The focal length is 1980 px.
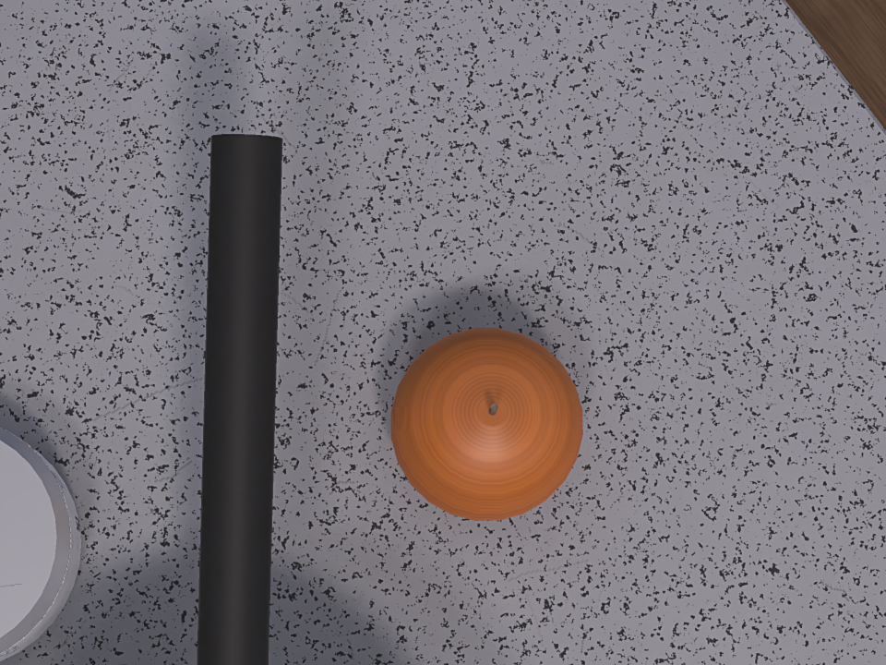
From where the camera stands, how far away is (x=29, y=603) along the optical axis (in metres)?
0.660

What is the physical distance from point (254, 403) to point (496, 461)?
93mm

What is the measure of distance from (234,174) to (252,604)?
130 mm

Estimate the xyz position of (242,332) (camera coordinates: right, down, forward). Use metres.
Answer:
(-0.061, 0.000, 0.599)

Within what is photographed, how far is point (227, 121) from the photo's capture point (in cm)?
72.9

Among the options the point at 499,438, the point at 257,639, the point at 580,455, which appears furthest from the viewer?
the point at 580,455

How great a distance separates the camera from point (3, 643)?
660 mm

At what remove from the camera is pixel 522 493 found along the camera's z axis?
66.0 centimetres

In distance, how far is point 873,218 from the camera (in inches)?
28.84

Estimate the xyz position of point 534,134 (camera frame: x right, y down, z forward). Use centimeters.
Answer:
(3.4, -7.3, 73.3)

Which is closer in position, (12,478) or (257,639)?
(257,639)

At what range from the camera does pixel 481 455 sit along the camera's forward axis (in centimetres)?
65.2

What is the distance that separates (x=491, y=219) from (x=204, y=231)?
10.5 cm

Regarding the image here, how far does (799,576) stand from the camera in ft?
2.322

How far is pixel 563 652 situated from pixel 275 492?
11.7 cm

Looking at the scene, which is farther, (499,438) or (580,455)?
(580,455)

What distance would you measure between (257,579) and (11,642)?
109 millimetres

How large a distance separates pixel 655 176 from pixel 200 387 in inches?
7.23

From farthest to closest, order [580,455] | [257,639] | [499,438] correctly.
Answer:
[580,455] → [499,438] → [257,639]

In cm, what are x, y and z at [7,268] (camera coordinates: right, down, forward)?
(-15.7, -2.3, 71.6)

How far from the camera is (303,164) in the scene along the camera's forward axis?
0.727m

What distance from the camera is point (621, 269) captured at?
72.5cm
